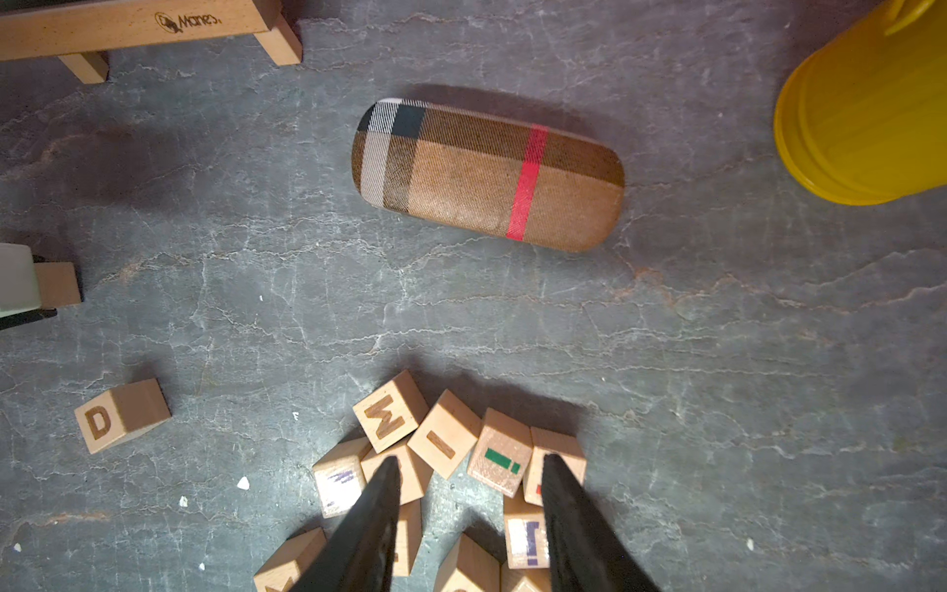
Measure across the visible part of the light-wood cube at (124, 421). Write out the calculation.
True size ≈ 3.3 cm
Edges: (112, 389), (132, 439)
Apparent size = √((132 − 112)² + (439 − 389)²) = 54 px
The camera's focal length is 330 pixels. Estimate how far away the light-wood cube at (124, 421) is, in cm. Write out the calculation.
Distance from the camera = focal length × true size ÷ apparent size = 330 × 3.3 ÷ 54 = 20.2 cm
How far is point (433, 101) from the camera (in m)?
0.227
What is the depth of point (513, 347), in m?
0.217
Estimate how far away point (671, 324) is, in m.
0.206
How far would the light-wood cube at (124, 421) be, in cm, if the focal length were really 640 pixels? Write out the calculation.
Distance from the camera = focal length × true size ÷ apparent size = 640 × 3.3 ÷ 54 = 39.1 cm
